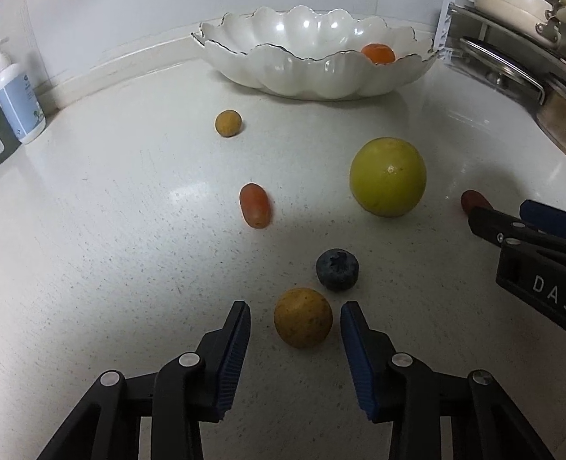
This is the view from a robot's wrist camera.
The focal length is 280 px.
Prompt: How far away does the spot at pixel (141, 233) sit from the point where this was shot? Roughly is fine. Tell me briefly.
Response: Around 6 inches.

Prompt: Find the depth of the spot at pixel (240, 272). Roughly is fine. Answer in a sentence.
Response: I'd estimate 6 inches.

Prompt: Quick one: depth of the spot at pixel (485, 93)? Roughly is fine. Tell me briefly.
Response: Somewhere near 13 inches.

